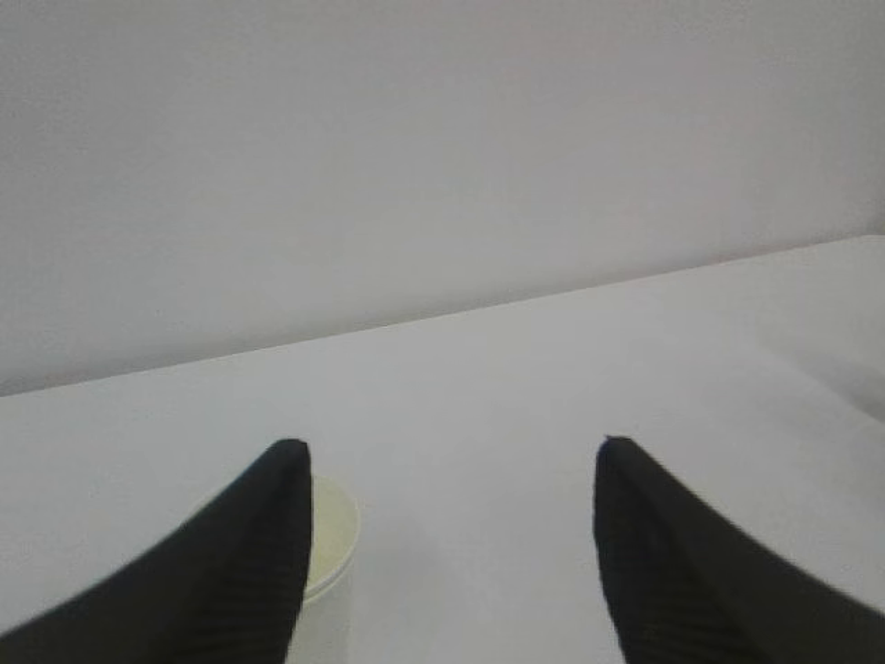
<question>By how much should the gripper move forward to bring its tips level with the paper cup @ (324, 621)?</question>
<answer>Roughly 9.1 centimeters ahead of the tips.</answer>
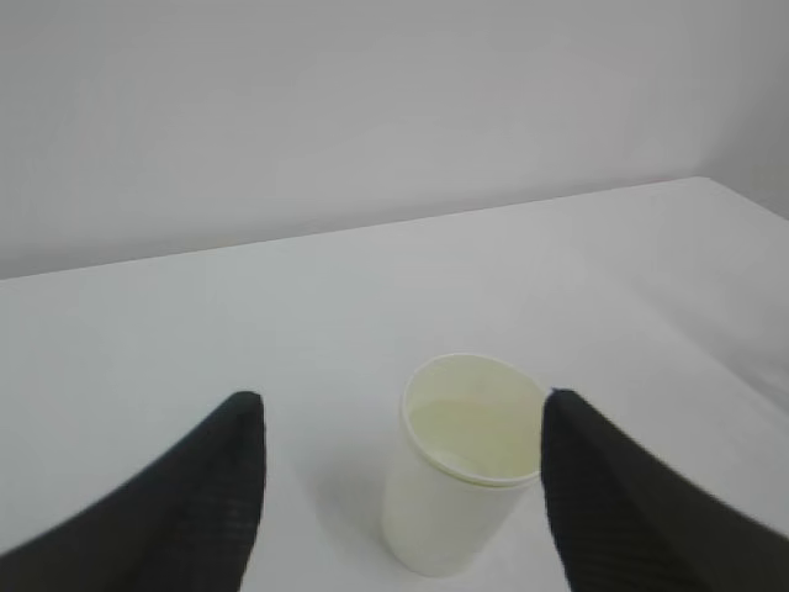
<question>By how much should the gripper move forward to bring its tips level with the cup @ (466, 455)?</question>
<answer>Roughly 16.7 centimeters ahead of the tips.</answer>
